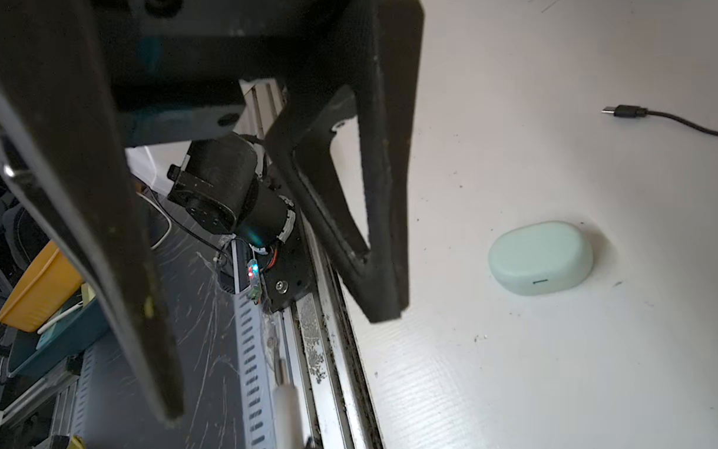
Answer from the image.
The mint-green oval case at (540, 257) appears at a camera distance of 28.6 cm.
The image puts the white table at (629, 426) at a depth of 23.8 cm.
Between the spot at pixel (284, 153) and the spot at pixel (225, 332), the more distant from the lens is the spot at pixel (225, 332).
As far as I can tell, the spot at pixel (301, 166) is 13.9 cm from the camera.
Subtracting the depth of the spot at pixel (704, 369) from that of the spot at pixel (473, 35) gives 19.9 cm.
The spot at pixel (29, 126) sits 6.4 cm from the camera.
